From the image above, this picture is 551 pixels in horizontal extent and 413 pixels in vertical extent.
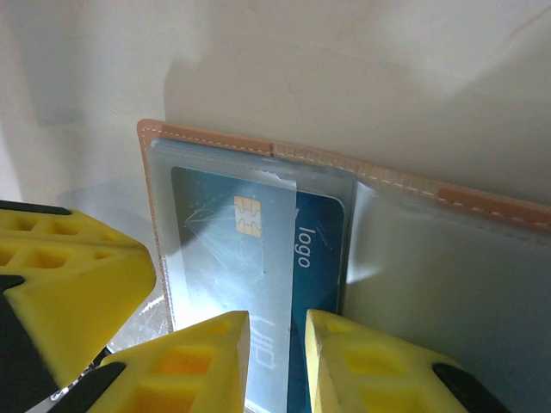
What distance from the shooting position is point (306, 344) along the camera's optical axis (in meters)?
0.093

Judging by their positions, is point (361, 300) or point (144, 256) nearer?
point (361, 300)

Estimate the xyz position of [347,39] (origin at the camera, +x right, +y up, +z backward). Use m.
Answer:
(0.015, 0.034, -0.069)

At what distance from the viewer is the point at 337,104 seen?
7.5 centimetres

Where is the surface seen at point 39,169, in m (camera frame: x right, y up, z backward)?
(-0.160, 0.026, -0.229)

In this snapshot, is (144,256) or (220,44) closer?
(220,44)

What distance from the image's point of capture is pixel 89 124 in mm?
157

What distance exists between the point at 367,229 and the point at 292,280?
0.091 feet

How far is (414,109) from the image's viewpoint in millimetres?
65

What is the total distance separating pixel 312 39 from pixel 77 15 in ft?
0.361

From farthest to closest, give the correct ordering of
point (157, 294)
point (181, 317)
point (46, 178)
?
point (46, 178), point (157, 294), point (181, 317)

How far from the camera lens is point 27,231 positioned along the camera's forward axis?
10.8 cm

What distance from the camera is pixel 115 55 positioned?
0.124 m

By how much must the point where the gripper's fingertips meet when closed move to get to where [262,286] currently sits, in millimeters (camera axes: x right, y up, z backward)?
(-5, 10, -6)

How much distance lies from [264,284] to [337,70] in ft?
0.200

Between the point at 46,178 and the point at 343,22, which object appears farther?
the point at 46,178

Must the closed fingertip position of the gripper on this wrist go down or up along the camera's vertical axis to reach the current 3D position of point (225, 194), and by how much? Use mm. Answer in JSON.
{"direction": "up", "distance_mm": 37}

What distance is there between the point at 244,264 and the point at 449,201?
5.9cm

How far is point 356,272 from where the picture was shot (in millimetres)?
83

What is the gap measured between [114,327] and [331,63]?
0.098 meters

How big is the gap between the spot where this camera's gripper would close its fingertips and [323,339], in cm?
2.4

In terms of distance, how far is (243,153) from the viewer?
9.4 centimetres

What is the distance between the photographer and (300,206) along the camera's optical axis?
0.084m

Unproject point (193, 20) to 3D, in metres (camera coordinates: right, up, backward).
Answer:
(-0.023, 0.052, -0.094)

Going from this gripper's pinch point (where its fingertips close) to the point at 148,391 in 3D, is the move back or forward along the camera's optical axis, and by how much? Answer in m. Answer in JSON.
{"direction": "back", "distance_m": 0.036}

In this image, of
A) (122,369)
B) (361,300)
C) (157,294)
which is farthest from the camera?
(157,294)
